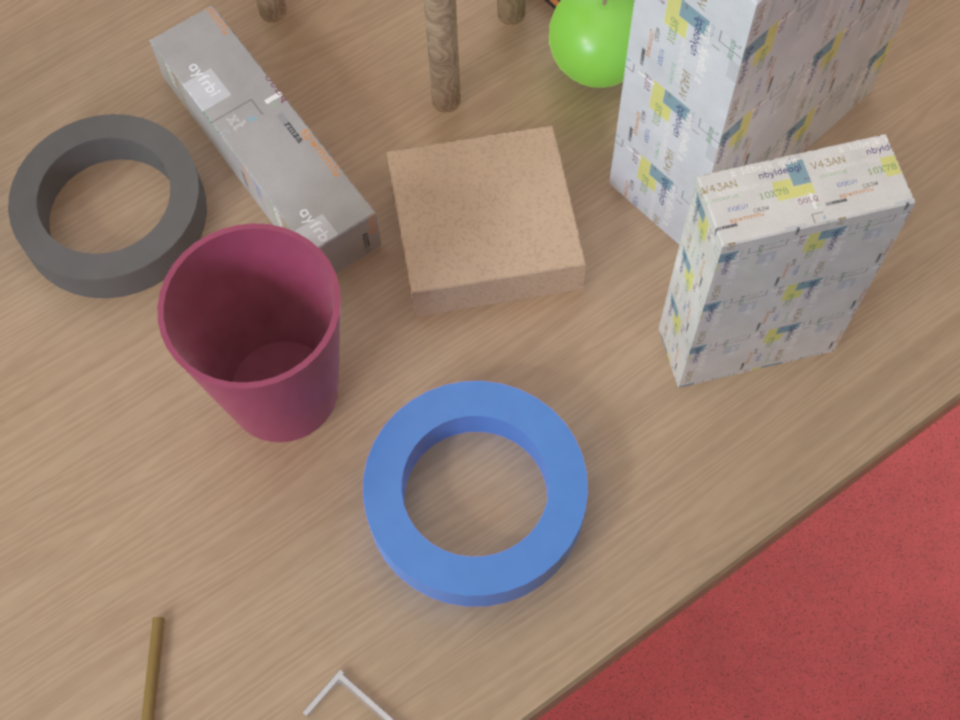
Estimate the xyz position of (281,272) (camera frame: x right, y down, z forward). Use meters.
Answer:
(-0.101, -0.045, 0.691)

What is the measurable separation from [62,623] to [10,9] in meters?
0.40

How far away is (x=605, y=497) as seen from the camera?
71.7cm

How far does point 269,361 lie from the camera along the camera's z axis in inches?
29.39

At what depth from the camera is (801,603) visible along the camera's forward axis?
1.30 meters

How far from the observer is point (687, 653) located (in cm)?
128.7

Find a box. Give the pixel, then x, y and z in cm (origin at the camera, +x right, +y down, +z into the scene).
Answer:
(265, 138), at (-12.1, -12.5, 76.4)

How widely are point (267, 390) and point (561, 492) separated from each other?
0.532 ft

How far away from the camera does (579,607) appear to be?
27.30 inches

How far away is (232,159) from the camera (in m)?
0.78

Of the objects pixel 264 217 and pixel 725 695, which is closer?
pixel 264 217

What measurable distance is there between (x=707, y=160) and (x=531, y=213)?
0.11m

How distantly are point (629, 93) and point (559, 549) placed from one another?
23.8 centimetres

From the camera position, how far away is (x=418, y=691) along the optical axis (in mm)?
678

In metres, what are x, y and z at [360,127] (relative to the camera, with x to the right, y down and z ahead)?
(-0.072, -0.140, 0.811)

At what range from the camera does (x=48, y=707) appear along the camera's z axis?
0.68 m

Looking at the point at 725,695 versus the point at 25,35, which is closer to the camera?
the point at 25,35

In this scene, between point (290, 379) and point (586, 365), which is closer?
point (290, 379)
